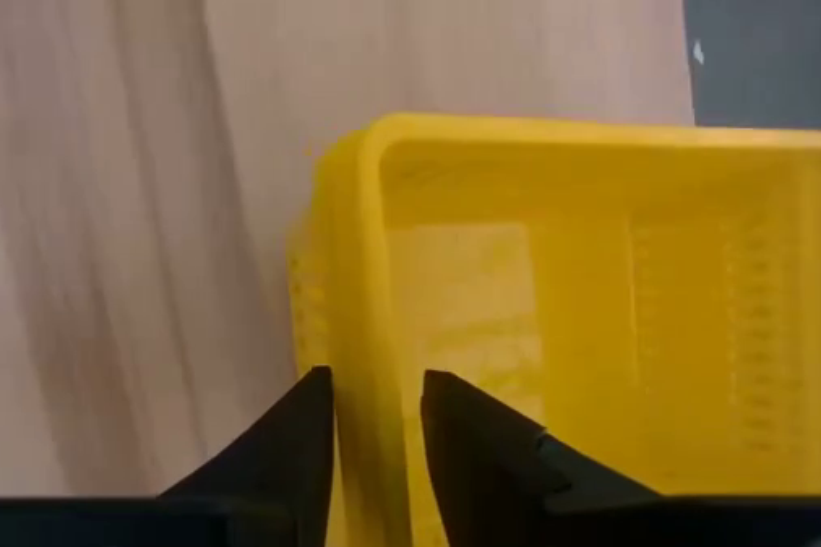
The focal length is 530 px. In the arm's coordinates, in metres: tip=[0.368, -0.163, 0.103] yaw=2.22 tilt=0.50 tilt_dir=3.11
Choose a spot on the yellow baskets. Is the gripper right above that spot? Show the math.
Yellow baskets: at (581, 325)
Where the gripper would land: (272, 346)
Gap right in the picture ≈ 0.117 m
Gap up in the picture ≈ 0.009 m
Picture right, in the arm's axes = (cos(yaw), sin(yaw)) = (cos(2.22), sin(2.22)) = (-0.605, 0.797)
Picture up, in the arm's axes = (-sin(yaw), cos(yaw)) = (-0.797, -0.605)
Move = gap right × picture right + gap up × picture up = 0.117 × (-0.605, 0.797) + 0.009 × (-0.797, -0.605) = (-0.078, 0.088) m
New position = tip + move = (0.368, -0.163) + (-0.078, 0.088) = (0.290, -0.075) m
Distance to move = √((-0.078)² + 0.088²) = 0.118 m
Lined up (within 0.02 m)? 0.118 ≥ 0.02, so no
